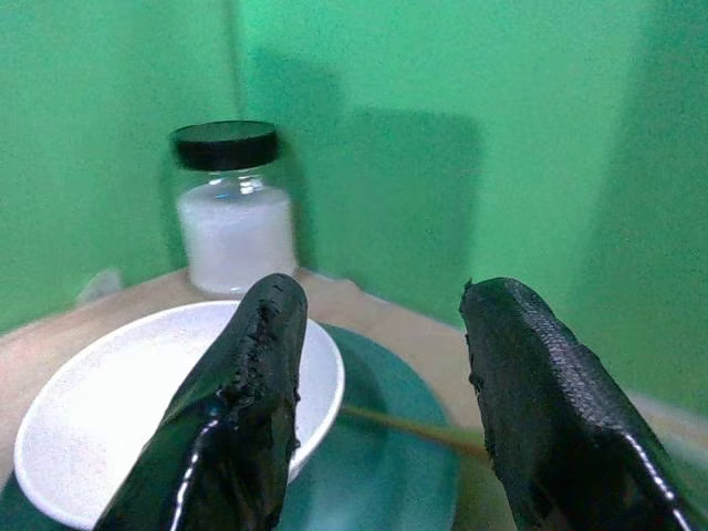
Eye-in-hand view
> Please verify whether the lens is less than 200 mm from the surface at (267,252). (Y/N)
N
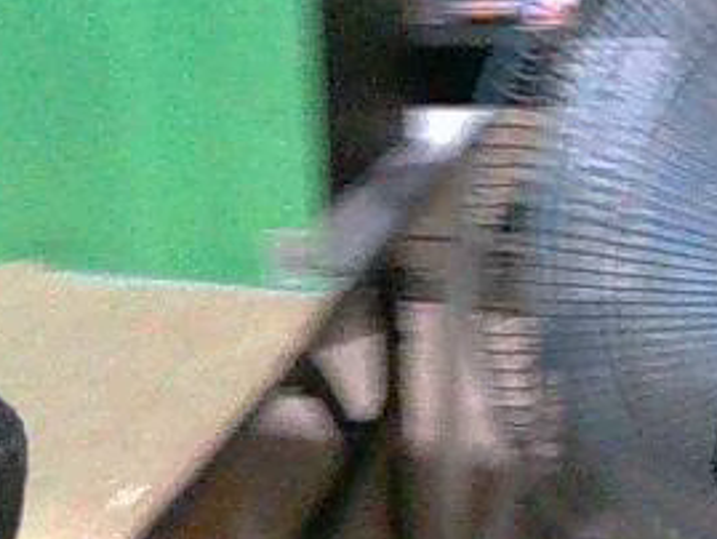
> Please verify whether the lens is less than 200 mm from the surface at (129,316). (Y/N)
N
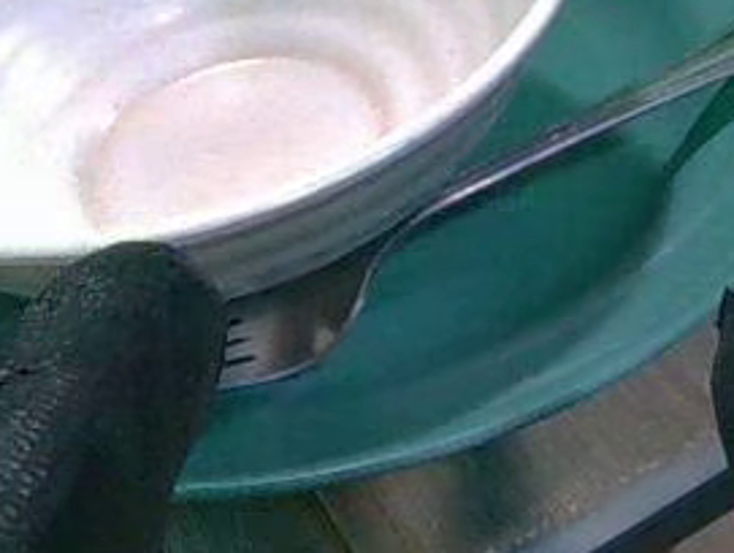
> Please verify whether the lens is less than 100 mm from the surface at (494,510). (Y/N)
N
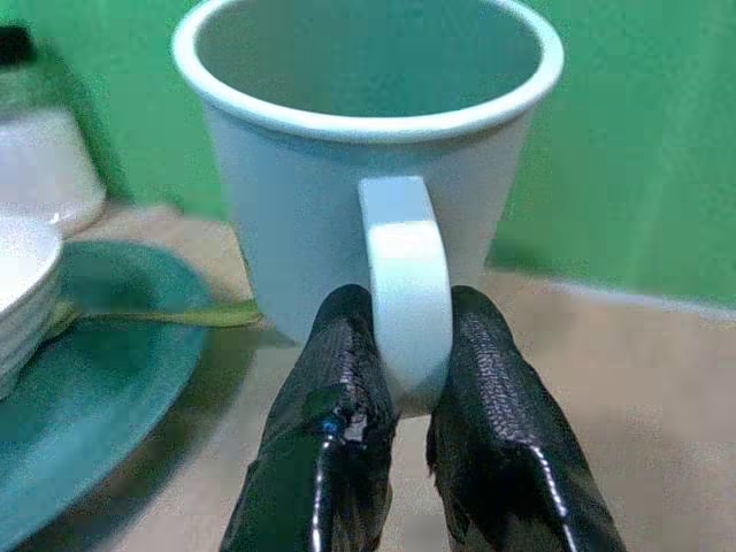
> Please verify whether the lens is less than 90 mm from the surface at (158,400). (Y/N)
N
